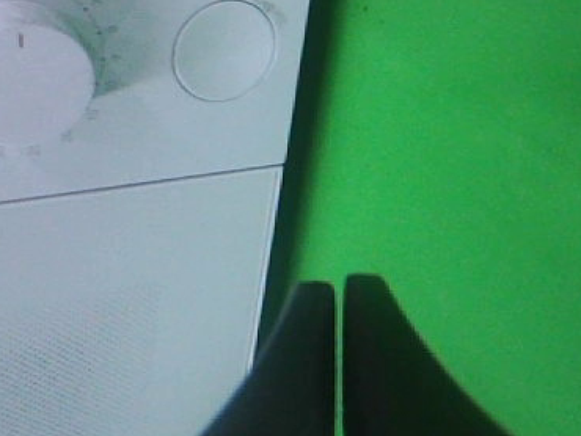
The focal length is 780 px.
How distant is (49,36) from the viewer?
20.1 cm

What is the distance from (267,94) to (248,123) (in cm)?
1.2

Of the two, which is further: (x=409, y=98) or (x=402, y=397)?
(x=409, y=98)

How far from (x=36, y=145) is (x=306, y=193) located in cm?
10.0

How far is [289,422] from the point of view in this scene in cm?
7.9

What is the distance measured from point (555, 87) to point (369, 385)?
113 mm

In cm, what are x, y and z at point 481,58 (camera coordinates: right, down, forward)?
(4.9, -4.1, 19.7)

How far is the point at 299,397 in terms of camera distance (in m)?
0.084

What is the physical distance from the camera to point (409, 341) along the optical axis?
99mm

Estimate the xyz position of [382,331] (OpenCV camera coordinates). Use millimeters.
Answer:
(11, 14, 99)

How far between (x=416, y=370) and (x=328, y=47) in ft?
0.628

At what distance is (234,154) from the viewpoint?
0.265 m

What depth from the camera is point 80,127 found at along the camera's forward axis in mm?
236

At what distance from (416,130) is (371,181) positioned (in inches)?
1.20

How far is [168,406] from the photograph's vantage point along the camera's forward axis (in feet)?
1.076

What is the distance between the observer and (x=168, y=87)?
0.239 metres

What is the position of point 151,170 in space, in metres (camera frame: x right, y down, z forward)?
(-0.045, -0.016, 0.256)

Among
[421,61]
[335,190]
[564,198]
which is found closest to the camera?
[564,198]

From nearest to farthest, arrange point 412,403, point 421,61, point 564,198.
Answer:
point 412,403
point 564,198
point 421,61

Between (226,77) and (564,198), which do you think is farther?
(226,77)

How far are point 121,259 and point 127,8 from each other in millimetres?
91

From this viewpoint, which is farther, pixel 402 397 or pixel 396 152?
pixel 396 152

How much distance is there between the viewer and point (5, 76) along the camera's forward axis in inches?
8.02
